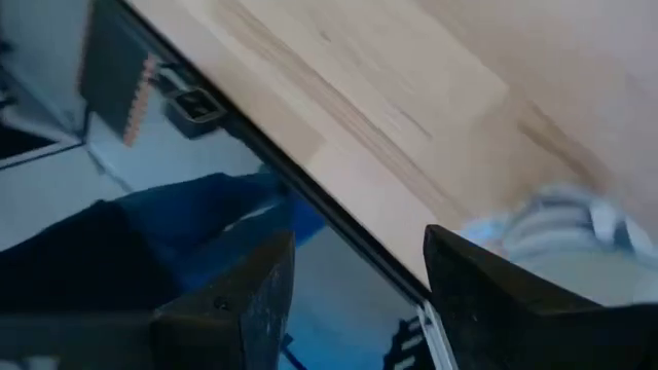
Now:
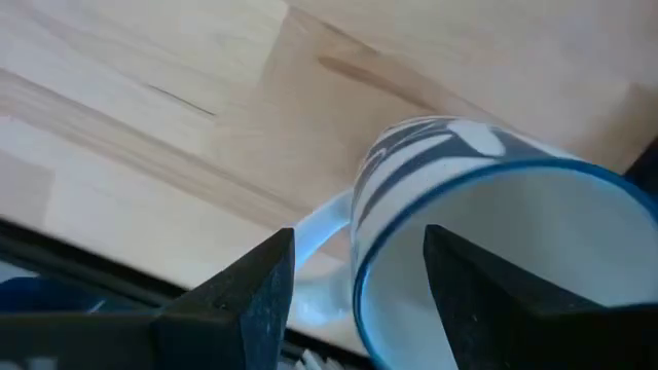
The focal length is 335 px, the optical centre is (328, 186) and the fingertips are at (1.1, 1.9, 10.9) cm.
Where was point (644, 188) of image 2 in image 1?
out of view
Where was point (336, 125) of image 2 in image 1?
[511, 169]
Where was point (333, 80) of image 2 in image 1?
[522, 140]
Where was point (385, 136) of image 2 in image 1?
[545, 189]
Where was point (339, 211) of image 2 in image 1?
[494, 225]
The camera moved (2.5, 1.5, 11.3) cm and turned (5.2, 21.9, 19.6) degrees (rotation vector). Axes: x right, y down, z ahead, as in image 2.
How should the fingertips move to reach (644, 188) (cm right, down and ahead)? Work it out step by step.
Match in image 1: out of view, so can't triangulate
Estimated depth ≈ 18.4 cm
Right of the camera ≈ 17.6 cm
Down from the camera ≈ 0.1 cm
Offset = (right, down, depth) - fingertips = (17.6, 0.1, 18.4) - (1.1, 1.9, 10.9) = (16.5, -1.8, 7.5) cm
Between the fingers? no
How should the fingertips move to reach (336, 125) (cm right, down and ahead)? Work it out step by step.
Match in image 1: (511, 169)
Lens distortion: small
Corrected for the turn = (511, 169) rotated by (-5.2, -21.9, -19.6) degrees = (360, 166)
Shift in y = 166 - 125 = 41 px
Pixels from centre = 166 - 186 = -20 px
Depth = (focal length * move down - pixels from centre * move ahead) / shift = (335 * 1.5 - (-20) * 11.3) / 41 = (502.5 - (-226)) / 41 = 728.5 / 41 = 17.8 cm
Right of the camera = (x - centre x) * depth / focal length = (336 - 328) * 17.8 / 335 = 0.4 cm
Down from the camera = (y - centre y) * depth / focal length = (125 - 186) * 17.8 / 335 = -3.2 cm
Offset = (right, down, depth) - fingertips = (0.4, -3.2, 17.8) - (1.1, 1.9, 10.9) = (-0.7, -5.1, 6.9) cm
Between the fingers? no
